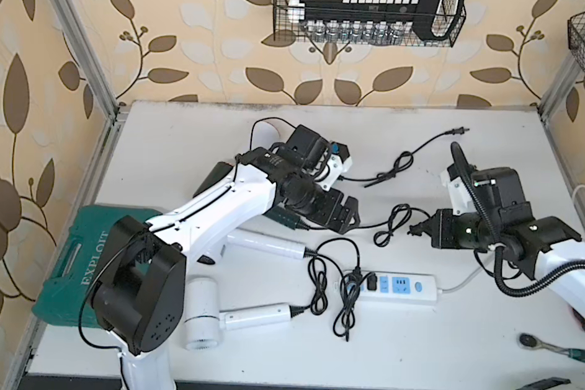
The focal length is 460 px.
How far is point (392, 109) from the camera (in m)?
1.23
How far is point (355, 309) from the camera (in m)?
0.86
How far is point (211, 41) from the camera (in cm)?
110.2
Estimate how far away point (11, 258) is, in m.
0.86
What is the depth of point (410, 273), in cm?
90.2
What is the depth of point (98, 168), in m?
1.15
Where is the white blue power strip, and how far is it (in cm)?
(404, 287), 88.7 cm
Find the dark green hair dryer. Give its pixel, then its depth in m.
(286, 217), 0.978 m
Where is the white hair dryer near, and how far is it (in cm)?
(203, 322), 82.2 cm
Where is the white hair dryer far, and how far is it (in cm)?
(404, 160), 111.0 cm
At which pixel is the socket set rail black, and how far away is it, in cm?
(432, 7), 85.1 cm
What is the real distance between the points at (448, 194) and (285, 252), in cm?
35.2
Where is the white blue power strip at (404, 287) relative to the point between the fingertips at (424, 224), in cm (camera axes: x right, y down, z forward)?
-3.0, 12.7, 3.2
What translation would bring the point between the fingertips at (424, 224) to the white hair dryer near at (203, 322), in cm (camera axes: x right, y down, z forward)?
-40.5, 17.1, -3.4
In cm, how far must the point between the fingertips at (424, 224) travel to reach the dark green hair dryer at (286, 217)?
28.9
